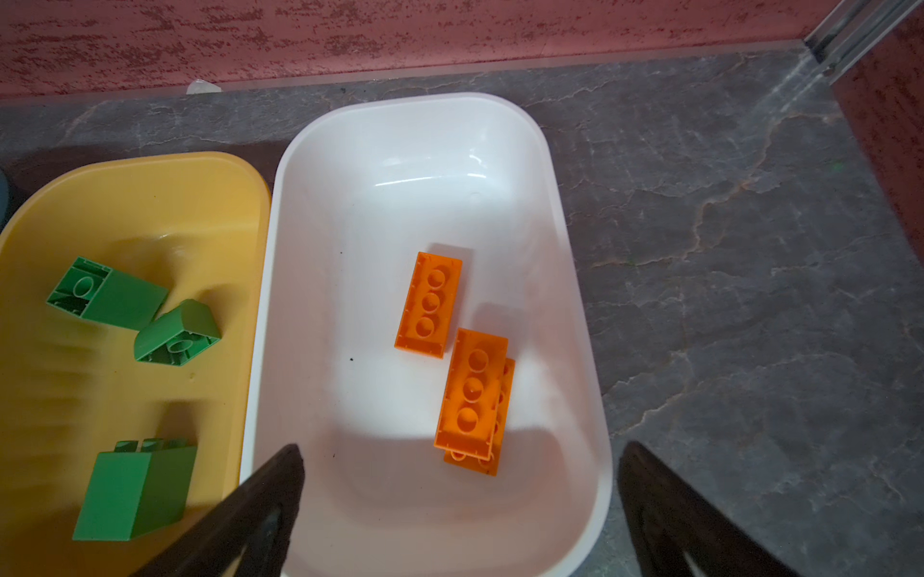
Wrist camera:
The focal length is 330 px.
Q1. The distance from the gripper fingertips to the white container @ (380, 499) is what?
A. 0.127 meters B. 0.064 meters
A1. A

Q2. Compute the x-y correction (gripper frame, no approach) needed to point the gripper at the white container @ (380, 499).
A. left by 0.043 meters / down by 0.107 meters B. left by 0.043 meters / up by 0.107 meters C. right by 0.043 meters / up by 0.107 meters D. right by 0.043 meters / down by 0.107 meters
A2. A

